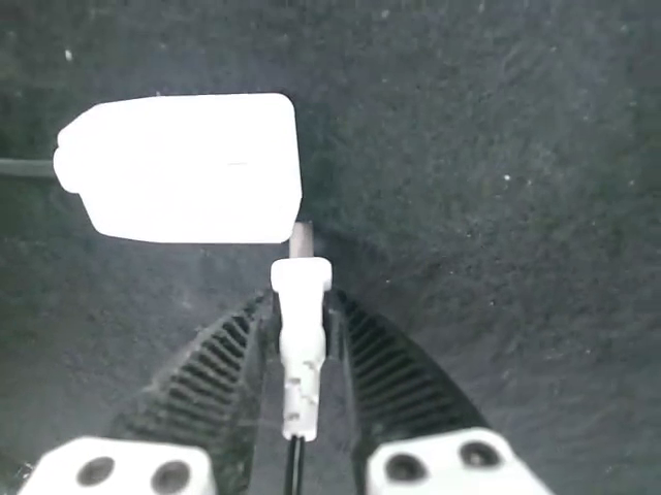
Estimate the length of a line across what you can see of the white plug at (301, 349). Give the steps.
Physical size ≈ 4.4 cm
Opposite edges: (301, 258), (301, 436)
Apparent size = 436 − 258 = 178 px
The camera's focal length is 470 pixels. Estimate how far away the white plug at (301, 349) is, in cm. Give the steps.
Distance = focal length × physical size ÷ apparent size = 470 × 4.4 ÷ 178 = 11.6 cm
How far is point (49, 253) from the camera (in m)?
0.139
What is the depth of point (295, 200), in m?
0.106
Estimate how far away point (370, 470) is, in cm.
7.3
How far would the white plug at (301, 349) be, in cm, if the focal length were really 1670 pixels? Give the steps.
Distance = focal length × physical size ÷ apparent size = 1670 × 4.4 ÷ 178 = 41.3 cm
